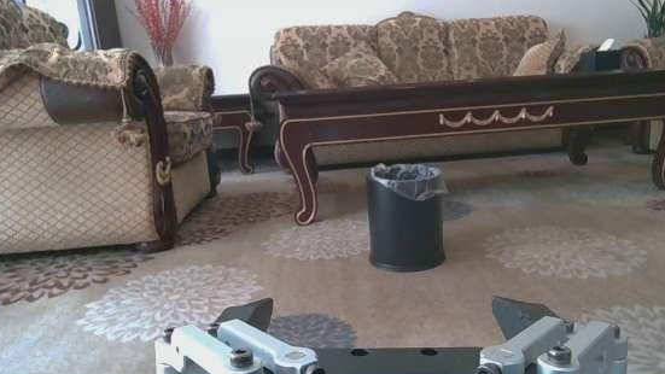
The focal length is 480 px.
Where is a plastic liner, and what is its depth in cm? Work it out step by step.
Pixel: (418, 182)
Opposite edges: (378, 182), (444, 182)
Size in the image = 444 − 378 = 66 px
Physical size ≈ 18.0 cm
Distance = focal length × physical size ÷ size in the image = 480 × 18.0 ÷ 66 = 130.9 cm
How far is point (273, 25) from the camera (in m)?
3.645
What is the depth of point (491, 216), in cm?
180.4
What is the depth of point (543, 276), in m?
1.242
